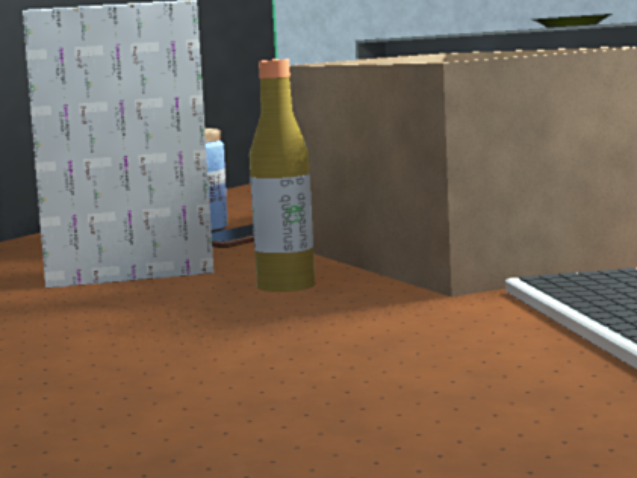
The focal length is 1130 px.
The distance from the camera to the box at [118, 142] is 120 cm.
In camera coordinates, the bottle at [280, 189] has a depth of 112 cm.
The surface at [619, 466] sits 66 cm from the camera.
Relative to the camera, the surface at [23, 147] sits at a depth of 160 cm.
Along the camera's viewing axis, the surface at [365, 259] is 122 cm out.
